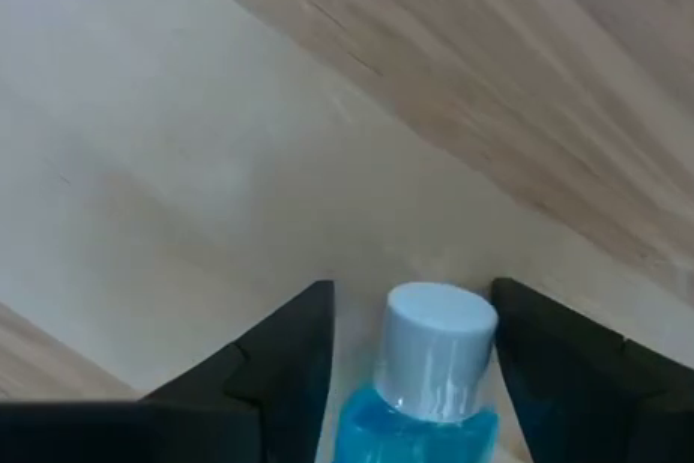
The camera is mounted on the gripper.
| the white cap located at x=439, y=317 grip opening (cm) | 2 |
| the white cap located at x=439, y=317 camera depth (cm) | 10 |
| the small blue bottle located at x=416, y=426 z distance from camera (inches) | 4 |
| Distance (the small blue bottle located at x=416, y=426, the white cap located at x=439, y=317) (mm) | 24 |
